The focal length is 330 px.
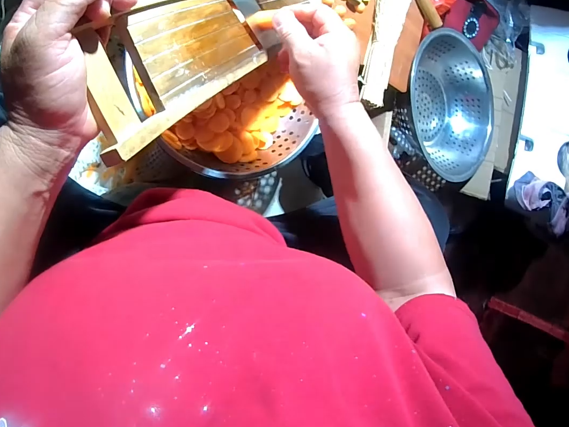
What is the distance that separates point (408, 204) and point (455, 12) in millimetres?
662

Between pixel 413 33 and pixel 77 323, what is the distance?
73.6cm

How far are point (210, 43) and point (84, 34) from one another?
11.4 cm

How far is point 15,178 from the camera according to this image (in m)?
0.140

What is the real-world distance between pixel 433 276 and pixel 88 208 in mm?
340

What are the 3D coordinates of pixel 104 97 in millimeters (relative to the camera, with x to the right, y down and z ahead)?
(-108, -71, 171)

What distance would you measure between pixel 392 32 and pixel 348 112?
34.2cm

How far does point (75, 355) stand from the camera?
13.3 cm

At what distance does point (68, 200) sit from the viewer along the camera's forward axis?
0.258 metres

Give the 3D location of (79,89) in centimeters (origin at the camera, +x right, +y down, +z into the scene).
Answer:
(-10.8, -6.6, 14.2)

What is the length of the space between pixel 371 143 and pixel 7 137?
285 millimetres

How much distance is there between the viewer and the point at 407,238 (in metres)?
0.296

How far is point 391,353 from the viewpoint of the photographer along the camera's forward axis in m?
0.184

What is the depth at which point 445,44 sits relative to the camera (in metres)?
0.690

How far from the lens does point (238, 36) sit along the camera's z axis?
0.284 metres

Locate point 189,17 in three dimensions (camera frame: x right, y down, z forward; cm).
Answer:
(-7.3, -15.7, 22.2)

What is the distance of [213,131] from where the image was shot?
48.4cm

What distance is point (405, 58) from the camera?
602mm
